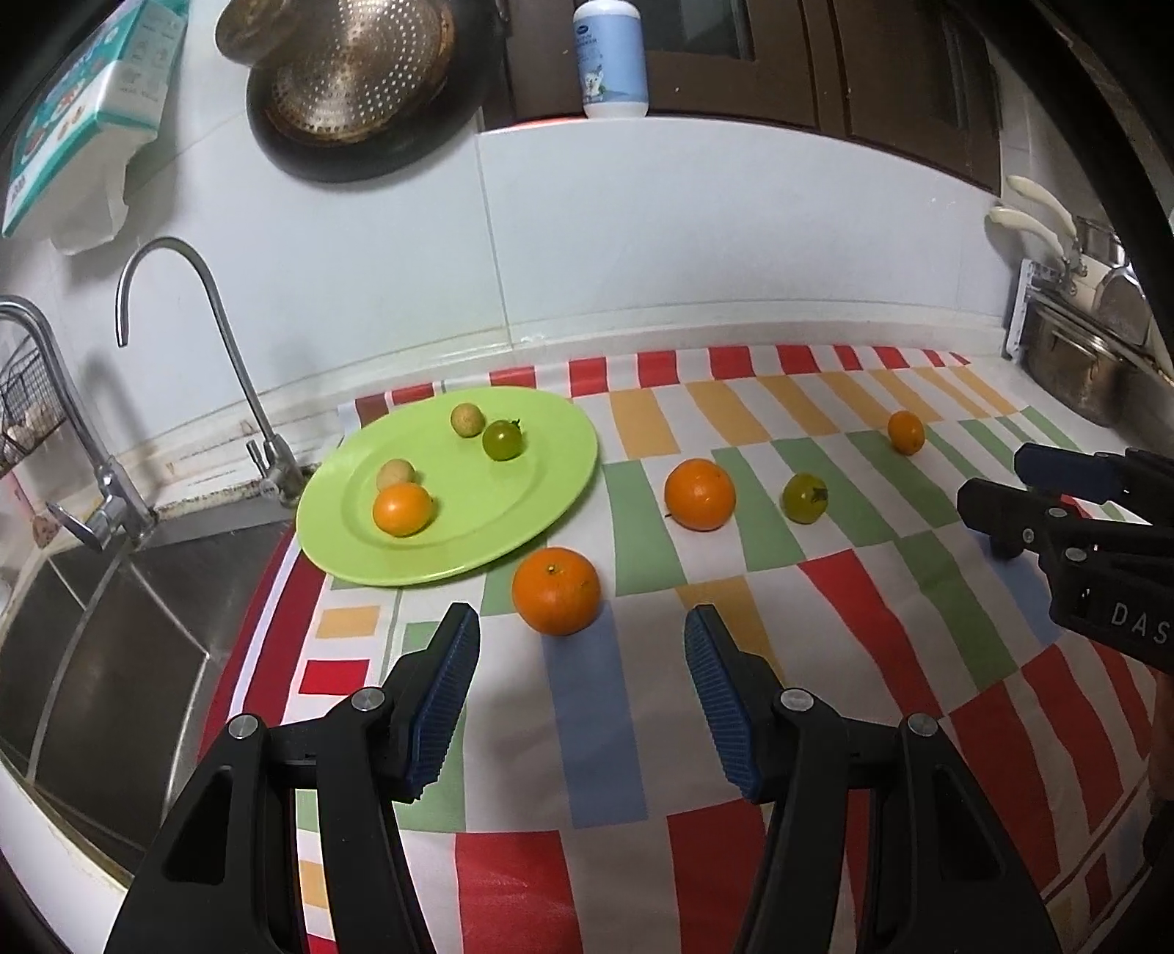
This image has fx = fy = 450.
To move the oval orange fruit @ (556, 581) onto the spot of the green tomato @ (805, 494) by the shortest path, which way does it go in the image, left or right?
right
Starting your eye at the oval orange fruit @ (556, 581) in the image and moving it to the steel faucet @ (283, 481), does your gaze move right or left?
left
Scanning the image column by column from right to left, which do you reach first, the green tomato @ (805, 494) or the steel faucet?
the green tomato
